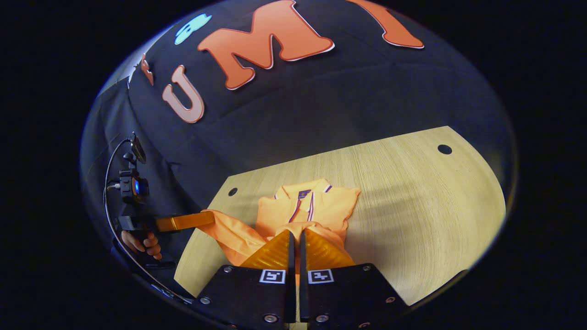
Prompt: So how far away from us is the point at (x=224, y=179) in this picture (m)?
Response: ~0.736 meters

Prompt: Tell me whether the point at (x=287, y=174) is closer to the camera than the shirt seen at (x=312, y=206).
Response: Nope

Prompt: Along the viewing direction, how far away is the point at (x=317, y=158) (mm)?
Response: ~518 millimeters

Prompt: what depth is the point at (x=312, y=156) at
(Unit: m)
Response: ~0.536 meters

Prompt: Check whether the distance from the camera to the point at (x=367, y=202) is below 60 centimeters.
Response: Yep

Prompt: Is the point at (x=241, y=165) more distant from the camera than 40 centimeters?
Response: Yep

